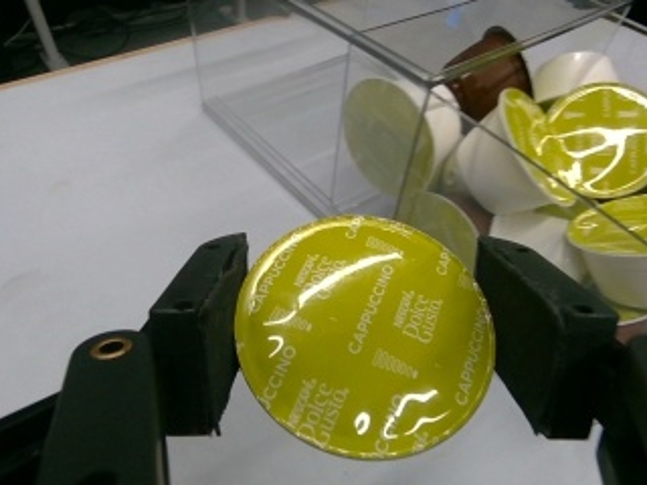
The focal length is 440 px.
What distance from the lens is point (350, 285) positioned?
3.67 inches

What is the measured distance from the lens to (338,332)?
8.9cm

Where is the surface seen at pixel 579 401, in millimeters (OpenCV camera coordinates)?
(43, 27, 74)

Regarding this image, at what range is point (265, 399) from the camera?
8.4 cm

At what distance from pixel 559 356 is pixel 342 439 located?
40 mm

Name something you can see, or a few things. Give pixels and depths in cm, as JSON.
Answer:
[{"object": "yellow Dolce Gusto cappuccino capsule", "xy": [364, 334], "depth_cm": 8.9}]

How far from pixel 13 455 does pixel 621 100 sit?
280mm

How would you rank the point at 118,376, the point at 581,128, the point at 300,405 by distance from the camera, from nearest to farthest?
the point at 118,376 → the point at 300,405 → the point at 581,128

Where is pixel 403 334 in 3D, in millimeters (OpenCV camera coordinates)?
(16, 19, 90)

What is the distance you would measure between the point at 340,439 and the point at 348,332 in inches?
0.79

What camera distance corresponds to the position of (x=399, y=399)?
0.277 ft

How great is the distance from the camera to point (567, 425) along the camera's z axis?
7.5 cm

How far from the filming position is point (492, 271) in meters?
0.094

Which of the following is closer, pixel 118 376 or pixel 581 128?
pixel 118 376

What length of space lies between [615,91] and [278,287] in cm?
22.8

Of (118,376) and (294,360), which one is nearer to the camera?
(118,376)

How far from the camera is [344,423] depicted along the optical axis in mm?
82

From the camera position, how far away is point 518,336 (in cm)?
8.3
